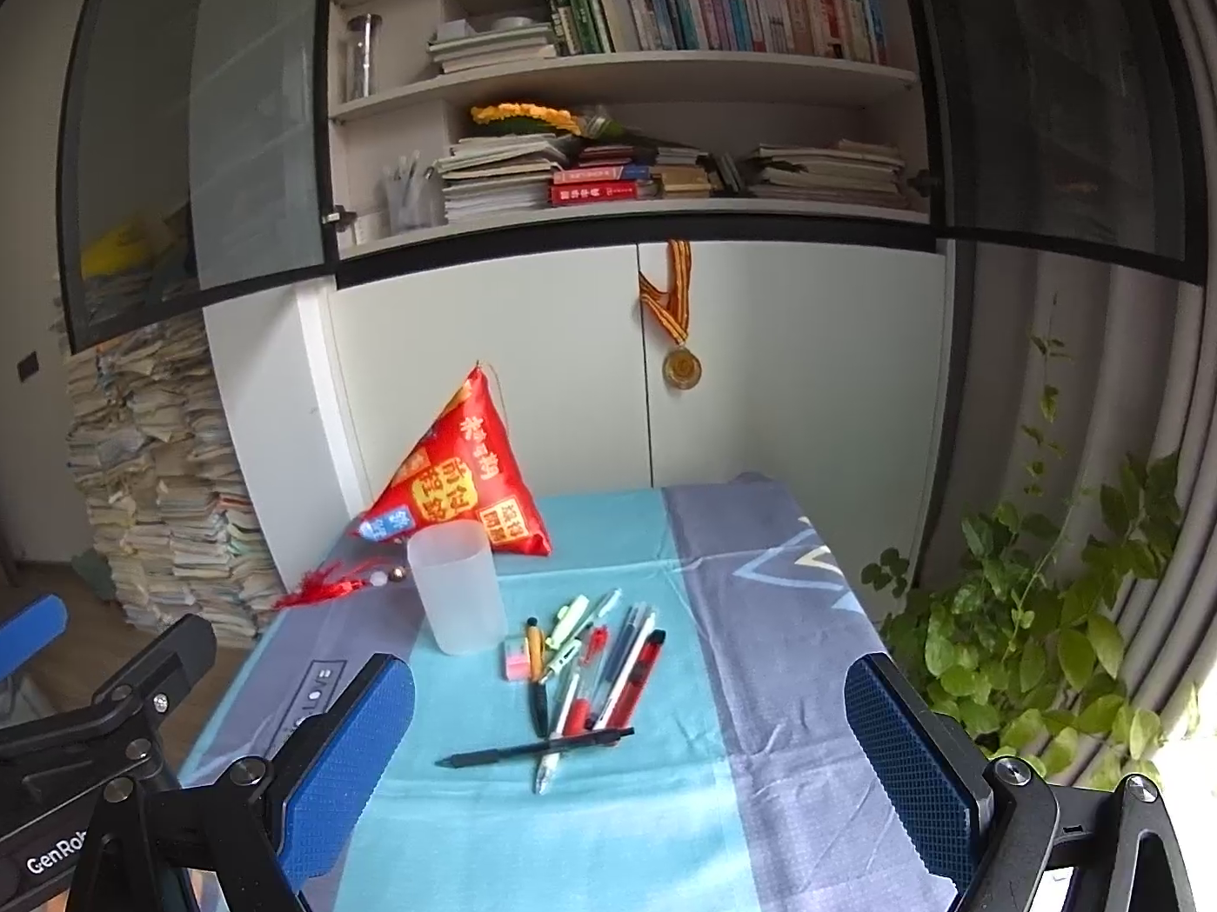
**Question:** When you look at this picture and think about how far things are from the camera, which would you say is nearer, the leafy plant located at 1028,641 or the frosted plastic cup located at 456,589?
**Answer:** The frosted plastic cup

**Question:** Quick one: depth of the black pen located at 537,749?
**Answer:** 32.9 centimeters

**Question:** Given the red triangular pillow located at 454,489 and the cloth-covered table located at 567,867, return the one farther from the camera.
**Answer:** The red triangular pillow

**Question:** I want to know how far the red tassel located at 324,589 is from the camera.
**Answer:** 50.8 centimeters

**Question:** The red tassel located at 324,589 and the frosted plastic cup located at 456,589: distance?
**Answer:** 22.6 centimeters

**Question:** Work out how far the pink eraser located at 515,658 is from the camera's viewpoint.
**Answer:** 41.4 centimeters

